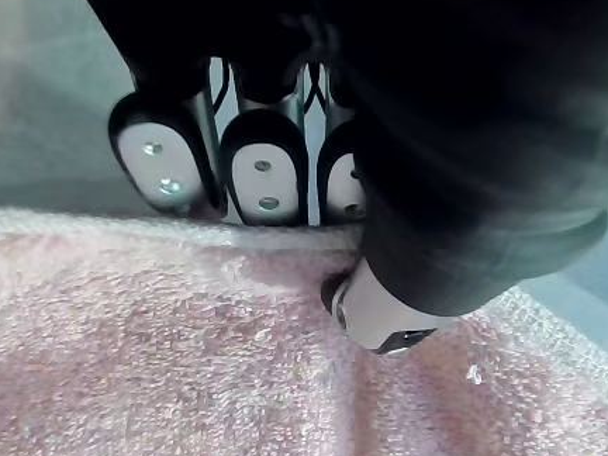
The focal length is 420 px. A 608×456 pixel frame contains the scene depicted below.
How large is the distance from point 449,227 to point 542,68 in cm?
2.7

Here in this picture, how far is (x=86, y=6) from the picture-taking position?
0.167 metres

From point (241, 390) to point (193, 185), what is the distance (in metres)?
0.054

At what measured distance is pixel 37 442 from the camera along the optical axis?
4.80 inches

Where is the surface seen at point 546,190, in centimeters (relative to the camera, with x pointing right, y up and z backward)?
(3.1, 0.5, -5.1)

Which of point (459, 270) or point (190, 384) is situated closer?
point (459, 270)

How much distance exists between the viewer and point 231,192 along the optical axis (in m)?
0.103

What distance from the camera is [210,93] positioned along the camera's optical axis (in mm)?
93

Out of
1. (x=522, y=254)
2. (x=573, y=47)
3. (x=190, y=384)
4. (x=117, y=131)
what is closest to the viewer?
(x=573, y=47)

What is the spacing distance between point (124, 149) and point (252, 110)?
0.089ft

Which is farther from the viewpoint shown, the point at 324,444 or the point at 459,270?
the point at 324,444

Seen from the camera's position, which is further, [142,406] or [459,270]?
[142,406]

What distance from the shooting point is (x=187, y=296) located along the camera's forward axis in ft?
0.383

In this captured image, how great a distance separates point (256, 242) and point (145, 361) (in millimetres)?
46

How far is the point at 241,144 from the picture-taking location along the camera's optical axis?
0.093 meters

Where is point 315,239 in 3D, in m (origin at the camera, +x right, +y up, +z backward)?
(0.003, -0.003, -0.103)

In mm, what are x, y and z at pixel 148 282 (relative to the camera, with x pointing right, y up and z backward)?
(-40, -15, -119)

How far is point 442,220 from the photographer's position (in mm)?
64

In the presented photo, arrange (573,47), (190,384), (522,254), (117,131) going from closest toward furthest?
1. (573,47)
2. (522,254)
3. (117,131)
4. (190,384)

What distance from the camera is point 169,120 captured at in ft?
0.293

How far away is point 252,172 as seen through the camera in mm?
98

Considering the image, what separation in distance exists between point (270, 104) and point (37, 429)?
0.108 meters
